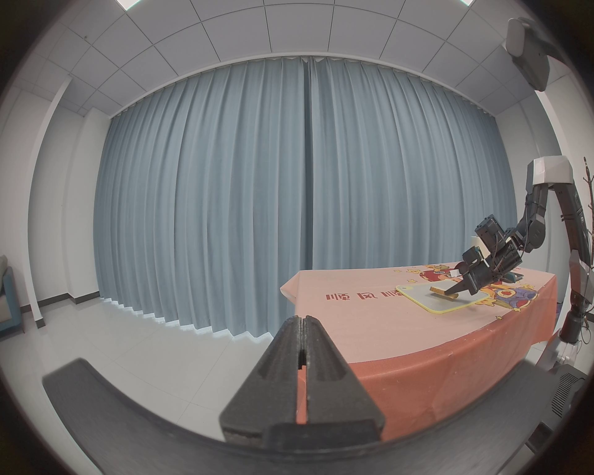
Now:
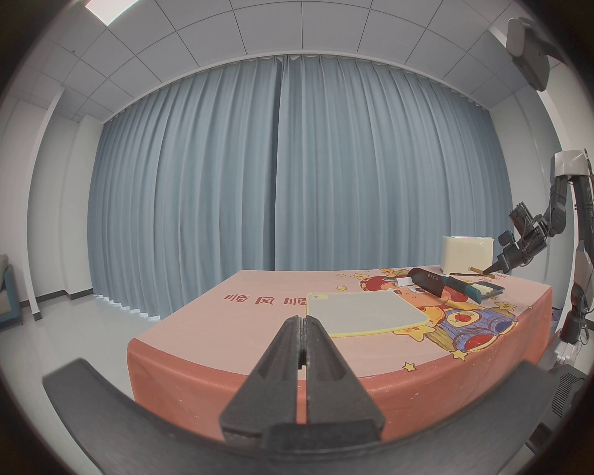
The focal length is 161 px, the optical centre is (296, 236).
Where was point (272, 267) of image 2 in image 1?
[308, 266]
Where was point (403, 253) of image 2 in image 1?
[427, 251]
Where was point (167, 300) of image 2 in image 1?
[189, 304]
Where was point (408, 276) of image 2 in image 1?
[456, 269]
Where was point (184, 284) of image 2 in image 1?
[210, 287]
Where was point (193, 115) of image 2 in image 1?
[217, 110]
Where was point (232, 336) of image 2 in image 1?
[385, 327]
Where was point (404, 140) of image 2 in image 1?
[425, 146]
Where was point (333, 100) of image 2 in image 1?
[360, 104]
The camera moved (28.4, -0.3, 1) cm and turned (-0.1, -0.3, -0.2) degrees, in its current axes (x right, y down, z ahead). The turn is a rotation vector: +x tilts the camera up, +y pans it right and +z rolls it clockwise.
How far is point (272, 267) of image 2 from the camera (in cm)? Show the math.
Same point in image 1: (308, 266)
Lens distortion: small
Without the rotation = (308, 266) rotated by (0.1, 0.3, 0.2) degrees = (309, 266)
Disparity in x = 309 - 272 = 37 px
Pixels from centre = 309 - 296 = 13 px
Depth = (focal length · move right - pixels from centre · move ahead) / disparity = (161 · 28.4 - 13 · 1) / 37 = (4572.4 - 13) / 37 = 4559.4 / 37 = 123.2 cm
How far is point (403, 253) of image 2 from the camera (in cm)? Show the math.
Same point in image 1: (427, 251)
Lens distortion: too large to triangulate
Depth ≈ 116.7 cm
